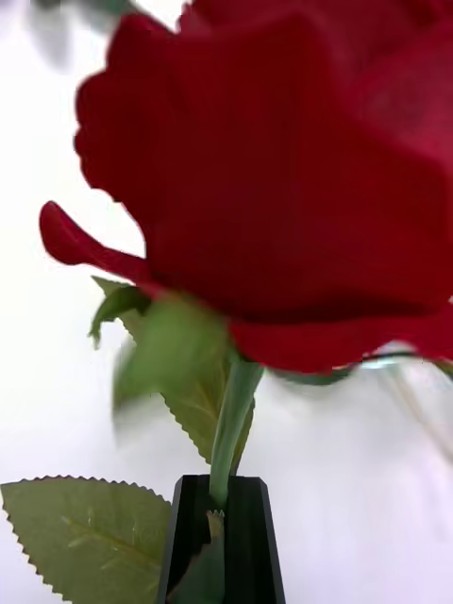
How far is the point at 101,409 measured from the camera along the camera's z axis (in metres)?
0.242

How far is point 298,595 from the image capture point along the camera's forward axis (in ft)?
0.918

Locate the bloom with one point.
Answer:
(283,179)

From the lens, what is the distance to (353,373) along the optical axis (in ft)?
1.151

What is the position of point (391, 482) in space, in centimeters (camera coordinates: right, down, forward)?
(15.8, 17.1, 34.7)

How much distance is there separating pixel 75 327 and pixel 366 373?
0.884 feet

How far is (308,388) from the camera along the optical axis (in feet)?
1.060

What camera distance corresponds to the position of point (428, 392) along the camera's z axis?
398 millimetres

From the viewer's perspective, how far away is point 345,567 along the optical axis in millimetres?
305

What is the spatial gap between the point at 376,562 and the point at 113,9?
518 millimetres

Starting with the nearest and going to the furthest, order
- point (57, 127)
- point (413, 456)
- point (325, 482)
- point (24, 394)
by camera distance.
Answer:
1. point (24, 394)
2. point (57, 127)
3. point (325, 482)
4. point (413, 456)

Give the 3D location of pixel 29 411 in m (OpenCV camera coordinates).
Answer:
(-0.118, 0.067, 0.222)

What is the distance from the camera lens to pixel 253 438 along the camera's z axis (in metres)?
0.288

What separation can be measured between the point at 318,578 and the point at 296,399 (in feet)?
0.459

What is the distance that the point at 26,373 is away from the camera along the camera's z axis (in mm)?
226

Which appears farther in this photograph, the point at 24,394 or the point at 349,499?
the point at 349,499

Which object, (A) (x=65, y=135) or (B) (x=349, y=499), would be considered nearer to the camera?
(A) (x=65, y=135)

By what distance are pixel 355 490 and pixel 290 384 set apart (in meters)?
0.114
